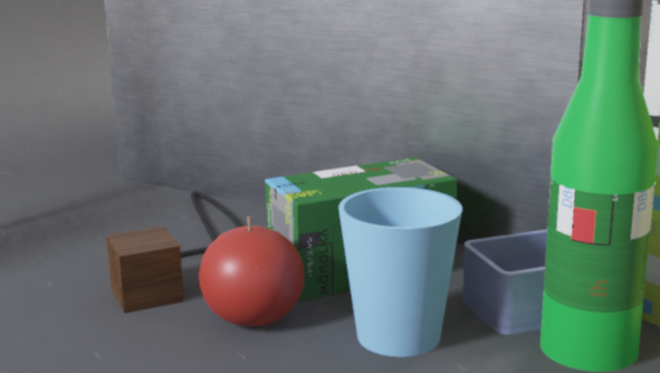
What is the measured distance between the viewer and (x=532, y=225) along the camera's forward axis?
74.6cm

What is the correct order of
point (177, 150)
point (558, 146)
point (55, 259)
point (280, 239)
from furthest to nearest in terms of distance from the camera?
1. point (177, 150)
2. point (55, 259)
3. point (280, 239)
4. point (558, 146)

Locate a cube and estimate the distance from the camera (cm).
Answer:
(145, 269), 66.2 cm

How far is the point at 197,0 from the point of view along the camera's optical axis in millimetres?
851

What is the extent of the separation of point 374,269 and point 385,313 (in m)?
0.031

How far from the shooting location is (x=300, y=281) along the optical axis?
0.636 metres

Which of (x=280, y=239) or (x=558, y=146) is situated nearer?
(x=558, y=146)

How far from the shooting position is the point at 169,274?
2.202 ft

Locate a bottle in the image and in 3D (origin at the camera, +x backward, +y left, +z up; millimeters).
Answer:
(601,194), at (-549, -156, -5)

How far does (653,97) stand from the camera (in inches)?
28.49

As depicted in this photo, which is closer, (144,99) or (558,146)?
(558,146)

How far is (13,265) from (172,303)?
160 millimetres

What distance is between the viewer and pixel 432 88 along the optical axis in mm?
756

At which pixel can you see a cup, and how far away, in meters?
(399, 266), 0.574 meters

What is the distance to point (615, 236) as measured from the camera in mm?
556

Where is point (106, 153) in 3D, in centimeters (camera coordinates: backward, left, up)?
(-105.3, 25.3, 3.7)

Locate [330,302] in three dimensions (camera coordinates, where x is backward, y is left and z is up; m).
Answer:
(-0.680, 0.000, -0.084)

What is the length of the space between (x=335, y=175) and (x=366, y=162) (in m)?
0.095

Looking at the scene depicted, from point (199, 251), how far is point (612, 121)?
0.361m

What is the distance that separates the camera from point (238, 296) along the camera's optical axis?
2.006ft
